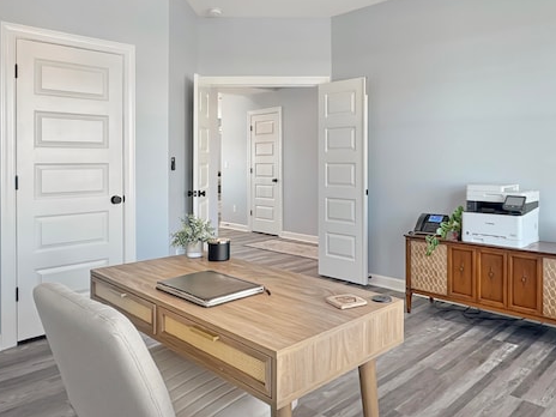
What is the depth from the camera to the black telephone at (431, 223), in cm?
385.5
